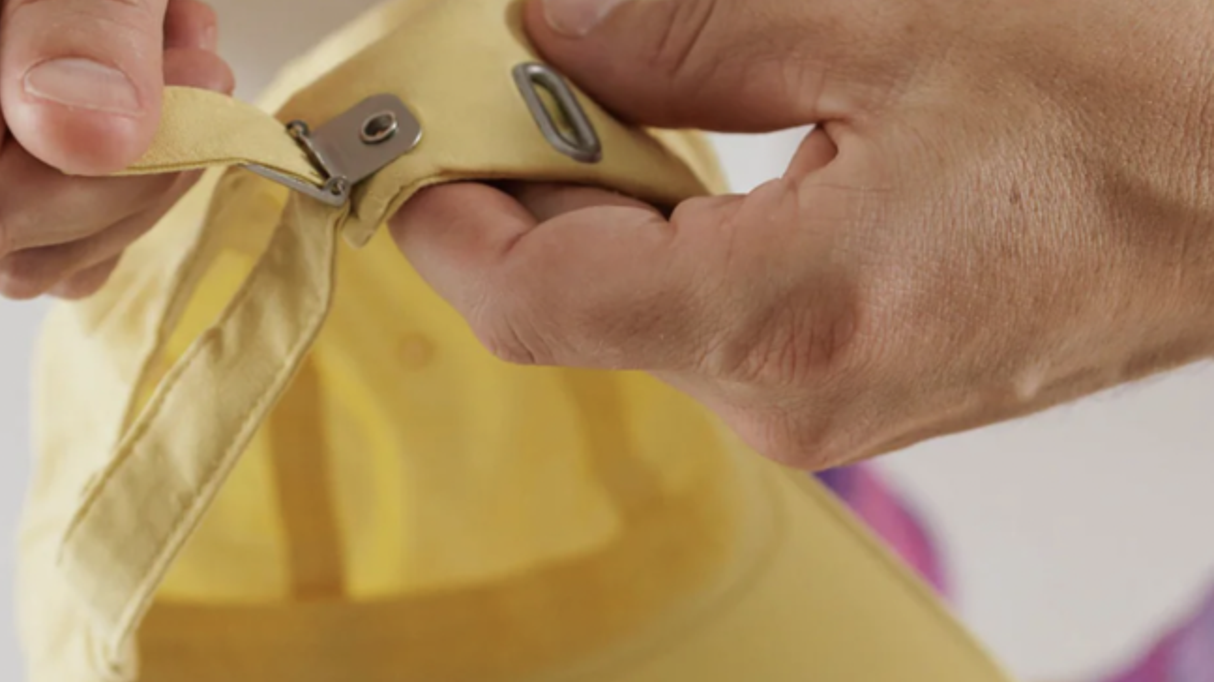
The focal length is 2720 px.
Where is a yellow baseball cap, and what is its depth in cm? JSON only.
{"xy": [467, 518], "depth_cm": 61.1}
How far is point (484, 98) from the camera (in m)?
0.482
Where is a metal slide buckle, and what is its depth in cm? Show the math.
Location: (347, 147)
Endpoints: (261, 177), (414, 117)
Size in pixels = sqrt((414 - 261)**2 + (177 - 117)**2) = 164 px
Actual size ~ 2.8 cm
Depth = focal length * actual size / size in pixels = 2720 * 2.8 / 164 = 46.4 cm
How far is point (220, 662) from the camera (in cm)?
59.2
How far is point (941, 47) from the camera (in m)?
0.464
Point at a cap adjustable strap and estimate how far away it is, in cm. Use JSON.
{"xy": [300, 259], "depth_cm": 47.5}
